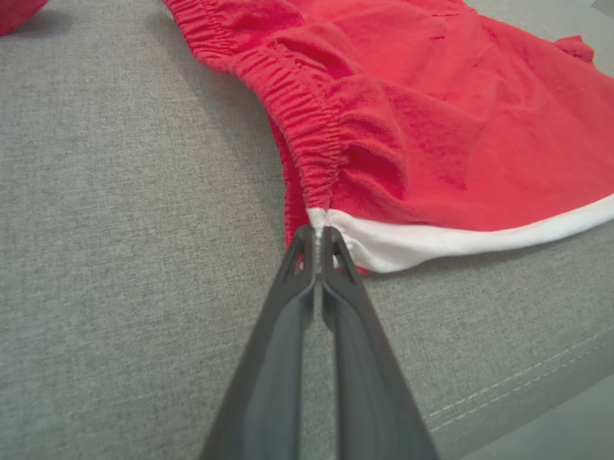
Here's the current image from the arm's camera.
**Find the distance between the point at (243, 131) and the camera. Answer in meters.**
Depth: 0.141 m.

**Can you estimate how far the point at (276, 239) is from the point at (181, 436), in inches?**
roughly 2.8 in

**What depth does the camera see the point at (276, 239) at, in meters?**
It's roughly 0.122 m from the lens.

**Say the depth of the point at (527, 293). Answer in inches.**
It's 5.6 in away.

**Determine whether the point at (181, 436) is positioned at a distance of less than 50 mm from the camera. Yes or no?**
no

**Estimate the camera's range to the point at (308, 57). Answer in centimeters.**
Looks like 12.2 cm.

